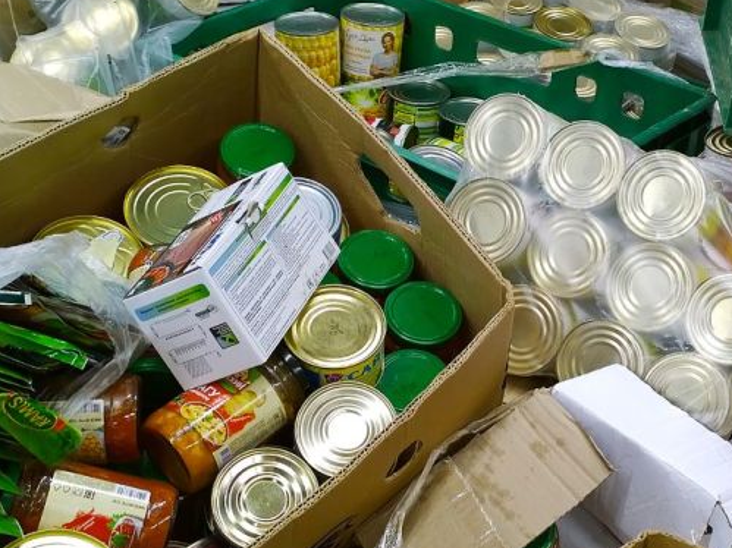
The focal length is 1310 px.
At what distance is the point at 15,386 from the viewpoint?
145 cm

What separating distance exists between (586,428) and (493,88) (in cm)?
82

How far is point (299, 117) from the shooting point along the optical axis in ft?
6.14

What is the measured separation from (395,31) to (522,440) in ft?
3.24

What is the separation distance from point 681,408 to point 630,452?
0.19 meters

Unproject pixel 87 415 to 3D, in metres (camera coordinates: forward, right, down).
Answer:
(1.49, -0.30, 0.16)

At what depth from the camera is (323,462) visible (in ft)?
4.98

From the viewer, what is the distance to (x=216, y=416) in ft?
4.95

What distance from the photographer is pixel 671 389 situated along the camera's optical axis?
5.77 ft

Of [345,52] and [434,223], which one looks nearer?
[434,223]

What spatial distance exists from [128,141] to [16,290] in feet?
1.25

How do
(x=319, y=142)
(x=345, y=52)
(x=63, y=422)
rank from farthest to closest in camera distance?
(x=345, y=52)
(x=319, y=142)
(x=63, y=422)

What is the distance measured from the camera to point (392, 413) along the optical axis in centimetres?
156

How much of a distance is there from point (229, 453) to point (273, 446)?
0.07m

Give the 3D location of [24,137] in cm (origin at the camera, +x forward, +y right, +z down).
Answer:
(183, -46, -19)

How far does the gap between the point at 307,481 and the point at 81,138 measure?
566mm

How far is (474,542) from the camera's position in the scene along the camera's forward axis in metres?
1.44

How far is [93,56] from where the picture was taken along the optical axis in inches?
85.9

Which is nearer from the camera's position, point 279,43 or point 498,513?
point 498,513

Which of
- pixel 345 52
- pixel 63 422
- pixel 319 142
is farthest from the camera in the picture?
pixel 345 52

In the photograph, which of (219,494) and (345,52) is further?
(345,52)

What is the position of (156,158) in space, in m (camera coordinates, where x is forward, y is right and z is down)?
(1.88, -0.29, -0.16)

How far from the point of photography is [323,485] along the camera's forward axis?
1.33m
